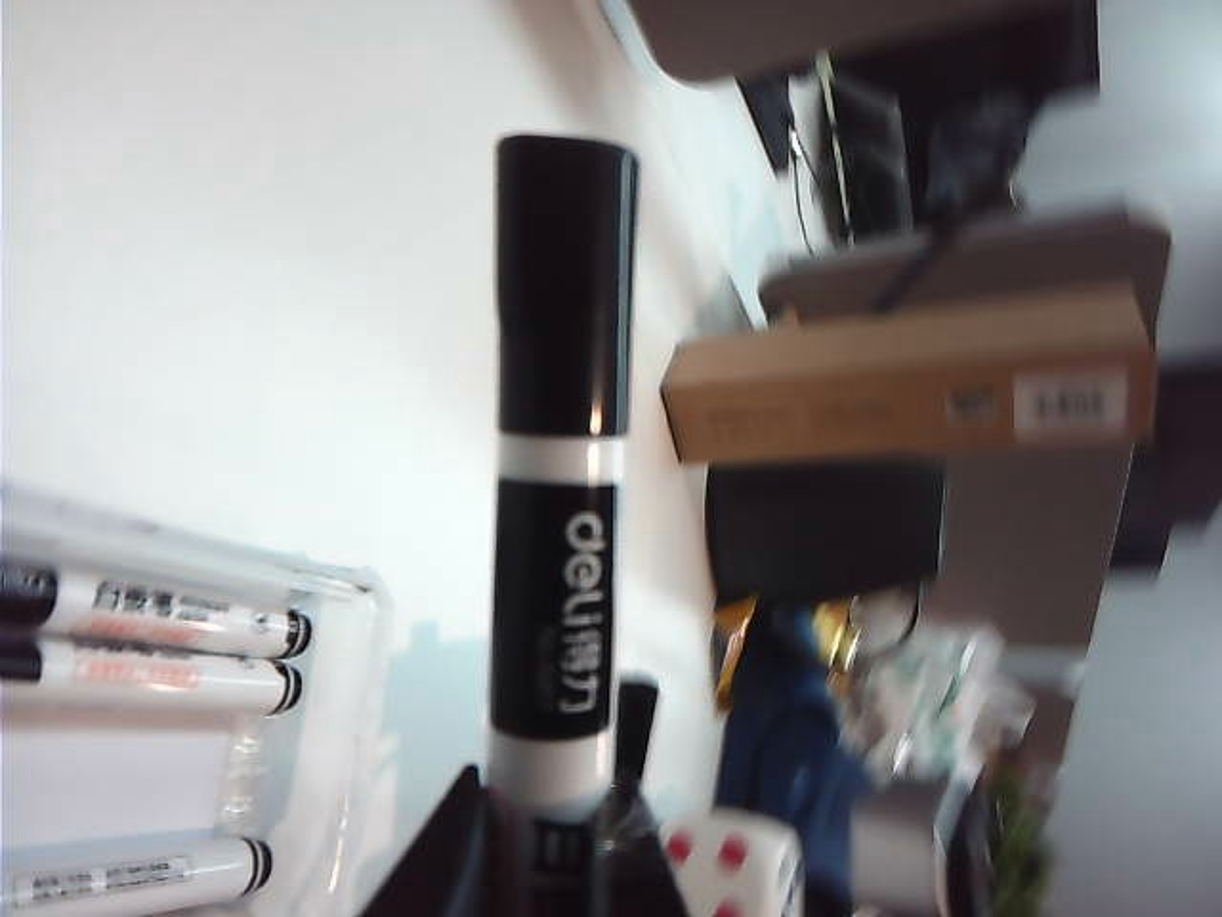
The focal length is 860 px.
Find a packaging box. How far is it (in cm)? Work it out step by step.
Pixel: (1045, 367)
Opposite edges: (665, 400), (1154, 359)
Size in the image = √((1154 - 665)² + (400 - 359)²) = 491 px
Physical size ≈ 28.9 cm
Depth = focal length × physical size / size in the image = 860 × 28.9 / 491 = 50.6 cm
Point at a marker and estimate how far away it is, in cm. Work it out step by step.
Pixel: (58, 600)
Opposite edges: (148, 642), (157, 587)
Size in the image = √((157 - 148)² + (642 - 587)²) = 56 px
Physical size ≈ 1.3 cm
Depth = focal length × physical size / size in the image = 860 × 1.3 / 56 = 20.0 cm
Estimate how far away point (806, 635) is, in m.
0.707
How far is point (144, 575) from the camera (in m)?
0.211
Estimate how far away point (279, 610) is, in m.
0.246
